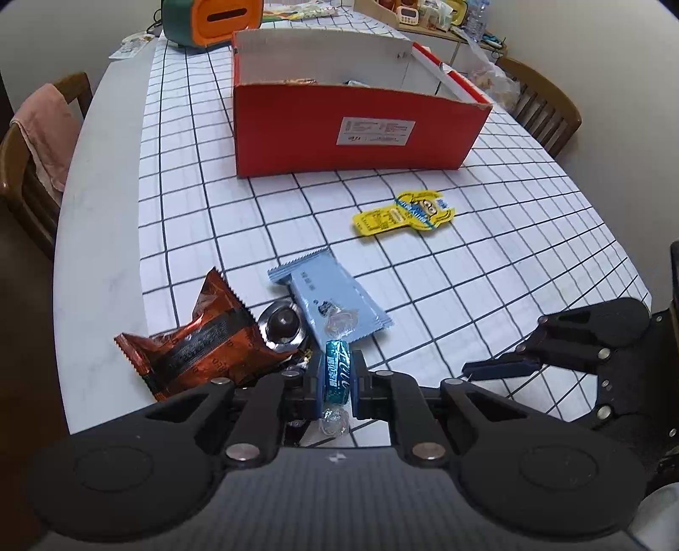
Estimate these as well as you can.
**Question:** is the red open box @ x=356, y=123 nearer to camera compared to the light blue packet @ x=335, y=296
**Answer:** nope

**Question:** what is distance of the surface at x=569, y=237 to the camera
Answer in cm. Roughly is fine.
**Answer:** The z-distance from the camera to the surface at x=569, y=237 is 36cm.

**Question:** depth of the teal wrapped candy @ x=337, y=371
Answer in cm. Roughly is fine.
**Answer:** The range from the camera to the teal wrapped candy @ x=337, y=371 is 12cm.

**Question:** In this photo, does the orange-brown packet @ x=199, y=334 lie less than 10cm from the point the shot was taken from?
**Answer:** nope

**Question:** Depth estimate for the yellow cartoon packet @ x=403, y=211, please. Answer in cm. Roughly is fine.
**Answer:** The camera is separated from the yellow cartoon packet @ x=403, y=211 by 31cm.

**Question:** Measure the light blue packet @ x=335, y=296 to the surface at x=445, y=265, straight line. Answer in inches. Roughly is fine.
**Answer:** Going straight from the light blue packet @ x=335, y=296 to the surface at x=445, y=265 covers 5in.

